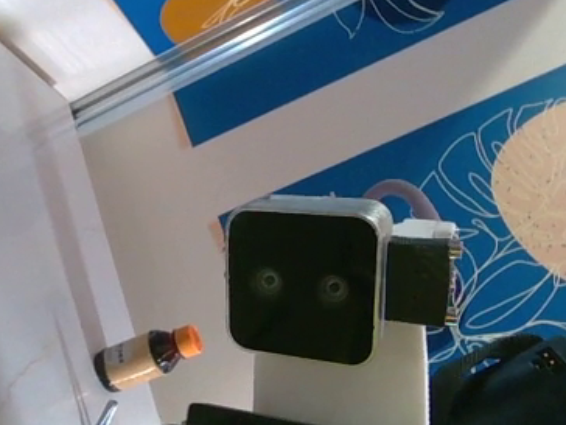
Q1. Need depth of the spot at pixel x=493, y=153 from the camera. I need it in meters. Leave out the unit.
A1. 0.781

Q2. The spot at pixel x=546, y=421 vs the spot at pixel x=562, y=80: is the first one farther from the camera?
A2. no

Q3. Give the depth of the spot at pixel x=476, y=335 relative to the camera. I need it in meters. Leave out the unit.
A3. 0.722

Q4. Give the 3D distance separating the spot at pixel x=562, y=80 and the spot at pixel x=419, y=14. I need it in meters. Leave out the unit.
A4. 0.196

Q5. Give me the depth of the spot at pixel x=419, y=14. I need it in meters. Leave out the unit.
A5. 0.853

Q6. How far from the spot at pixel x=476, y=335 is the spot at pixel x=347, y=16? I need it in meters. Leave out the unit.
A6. 0.457

